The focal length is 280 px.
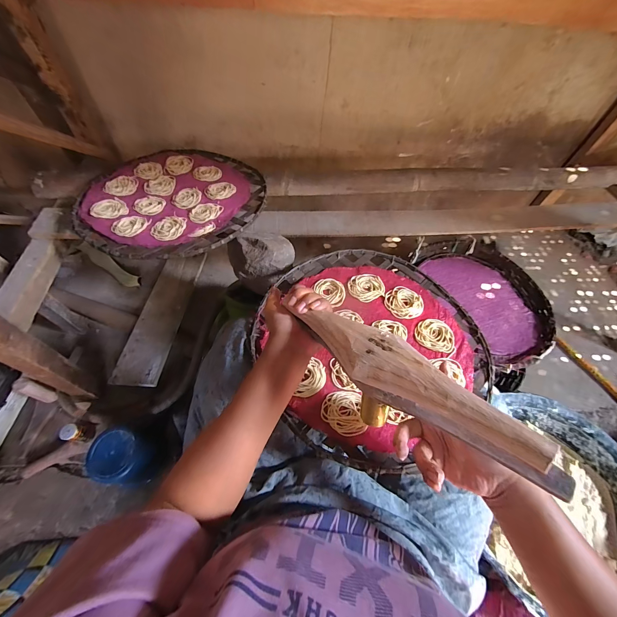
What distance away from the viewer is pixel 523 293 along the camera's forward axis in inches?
36.13

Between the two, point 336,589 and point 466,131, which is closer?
point 336,589

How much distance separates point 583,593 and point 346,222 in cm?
69.7

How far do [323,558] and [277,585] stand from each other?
0.049 m

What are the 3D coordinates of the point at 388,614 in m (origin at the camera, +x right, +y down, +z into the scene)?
(0.059, 0.228, 0.207)

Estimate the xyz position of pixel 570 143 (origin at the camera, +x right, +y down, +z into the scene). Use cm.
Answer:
(95.5, -60.0, 101.2)

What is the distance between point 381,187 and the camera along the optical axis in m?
0.813

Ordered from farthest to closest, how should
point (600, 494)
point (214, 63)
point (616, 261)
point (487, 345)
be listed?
point (616, 261)
point (214, 63)
point (600, 494)
point (487, 345)

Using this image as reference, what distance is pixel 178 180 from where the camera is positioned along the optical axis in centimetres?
69.9

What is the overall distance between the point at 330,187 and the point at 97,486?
970 mm

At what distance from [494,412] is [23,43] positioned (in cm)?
108.4

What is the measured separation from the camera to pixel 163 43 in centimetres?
75.5

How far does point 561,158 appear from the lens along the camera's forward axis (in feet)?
3.440

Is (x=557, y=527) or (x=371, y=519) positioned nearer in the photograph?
(x=557, y=527)

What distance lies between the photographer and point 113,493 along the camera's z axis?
69.3 cm

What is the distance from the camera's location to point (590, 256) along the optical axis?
3.960ft

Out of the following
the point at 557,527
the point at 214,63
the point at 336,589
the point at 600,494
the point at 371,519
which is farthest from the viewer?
the point at 214,63

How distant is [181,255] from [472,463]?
0.549 meters

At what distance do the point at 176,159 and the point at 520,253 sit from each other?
53.67 inches

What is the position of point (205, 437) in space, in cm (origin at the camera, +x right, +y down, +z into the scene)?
(-11.9, 14.9, 32.2)

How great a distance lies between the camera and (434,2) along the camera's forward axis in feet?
2.130

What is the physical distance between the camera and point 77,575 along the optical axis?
8.91 inches

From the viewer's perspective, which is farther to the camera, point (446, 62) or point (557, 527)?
point (446, 62)
